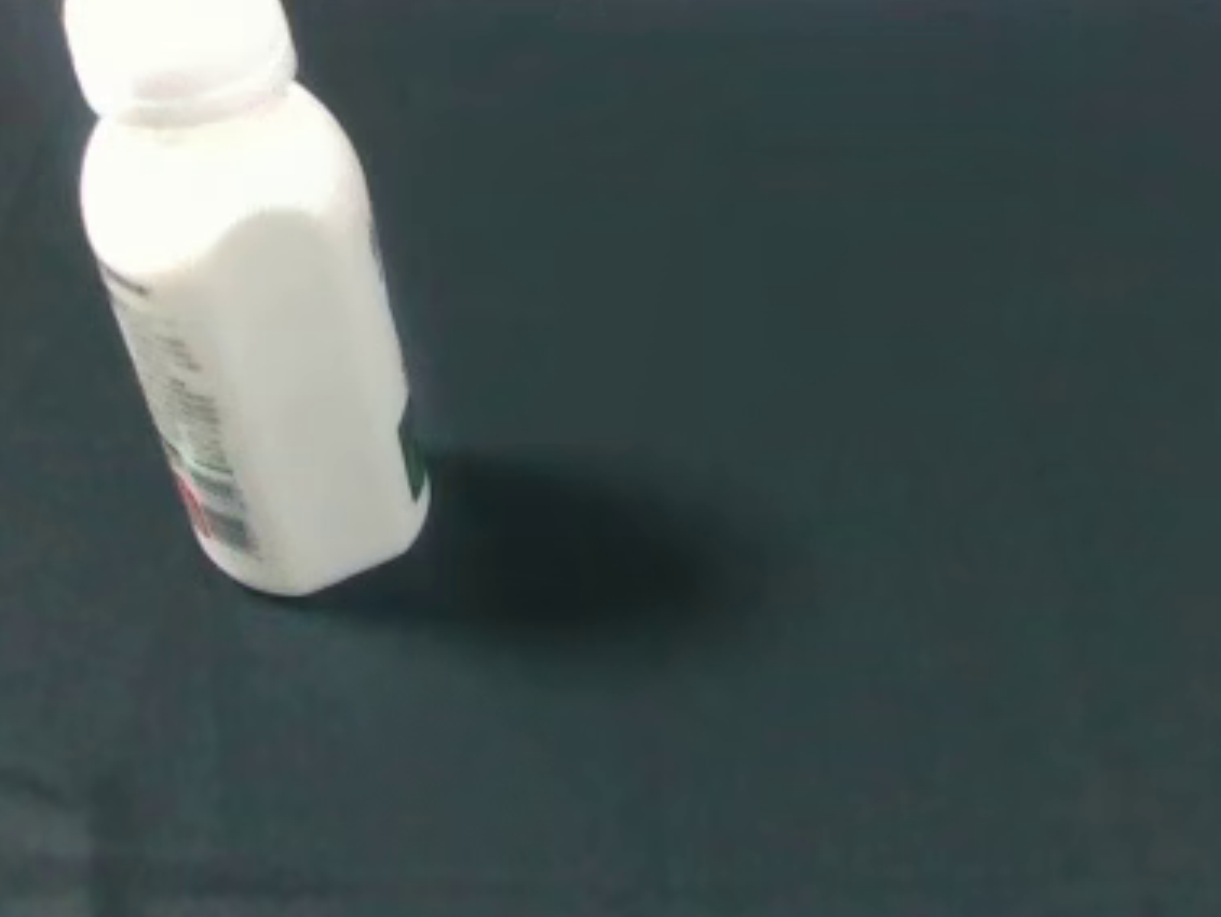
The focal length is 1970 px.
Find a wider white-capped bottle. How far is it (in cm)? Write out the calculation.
Location: (225, 183)
Edges: (116, 306), (369, 216)
Size in pixels = sqrt((369 - 116)**2 + (306 - 216)**2) = 269 px
Real size ~ 5.6 cm
Distance = focal length * real size / size in pixels = 1970 * 5.6 / 269 = 41.0 cm
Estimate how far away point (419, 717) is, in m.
0.459
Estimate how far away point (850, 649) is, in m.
0.473
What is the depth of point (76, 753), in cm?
45.2
